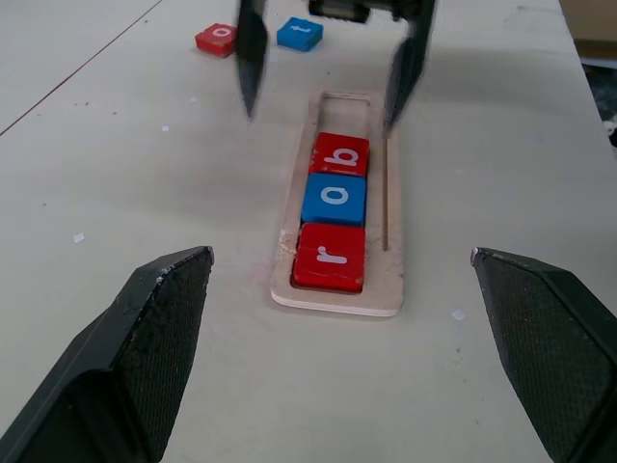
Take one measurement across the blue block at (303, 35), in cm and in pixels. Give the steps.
Physical size: about 3.4 cm
Opposite edges: (278, 28), (319, 40)
Apparent size = sqrt((319 - 278)^2 + (40 - 28)^2) = 43 px
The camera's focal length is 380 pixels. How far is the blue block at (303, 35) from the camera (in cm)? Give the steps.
Distance from the camera = focal length * physical size / apparent size = 380 * 3.4 / 43 = 30.0 cm
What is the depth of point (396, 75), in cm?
19.7
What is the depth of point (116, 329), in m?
0.061
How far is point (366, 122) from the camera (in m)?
0.243
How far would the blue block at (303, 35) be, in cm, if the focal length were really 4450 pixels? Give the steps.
Distance from the camera = focal length * physical size / apparent size = 4450 * 3.4 / 43 = 351.9 cm
